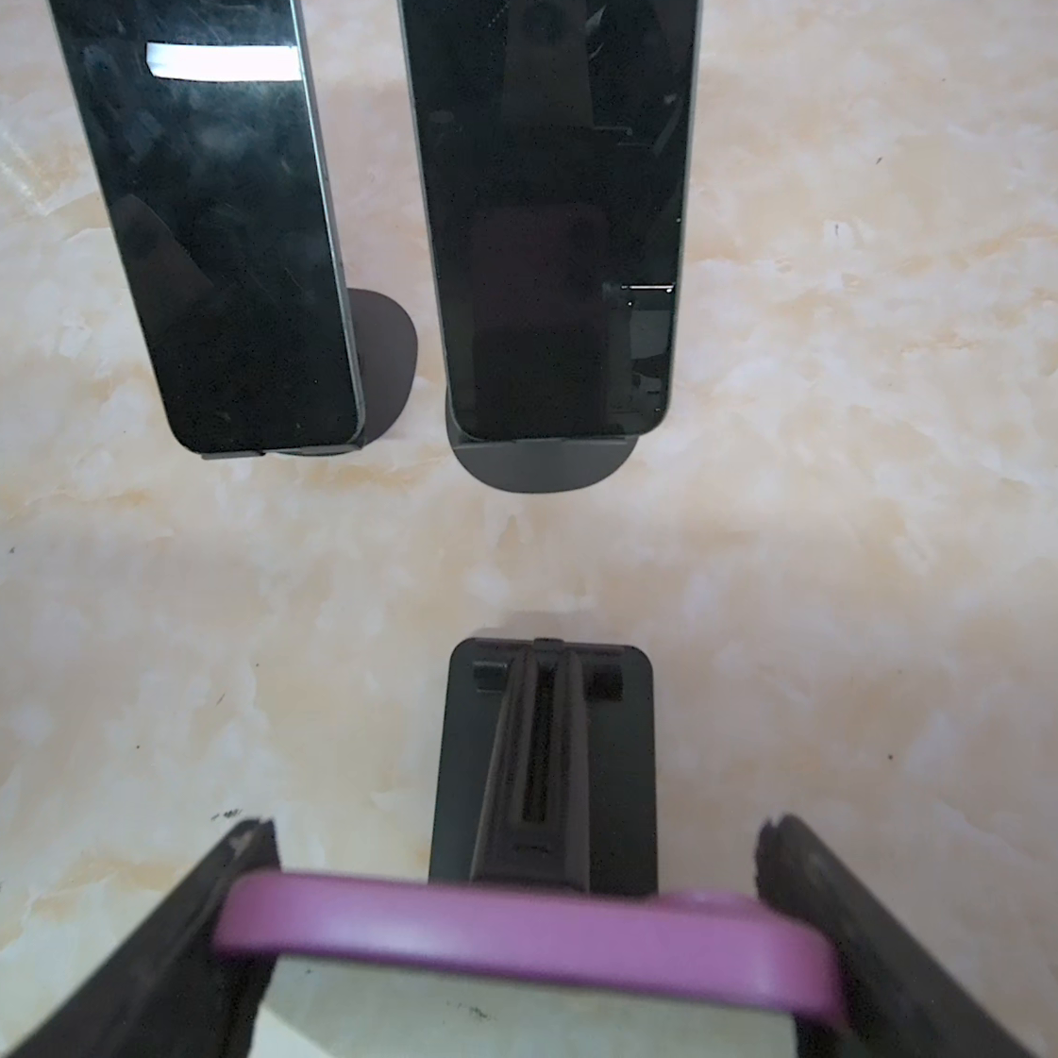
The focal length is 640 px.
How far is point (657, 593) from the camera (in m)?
0.231
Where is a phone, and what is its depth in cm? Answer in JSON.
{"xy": [175, 2], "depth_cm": 17.8}
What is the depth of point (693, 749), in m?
0.210
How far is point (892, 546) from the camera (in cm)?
23.0
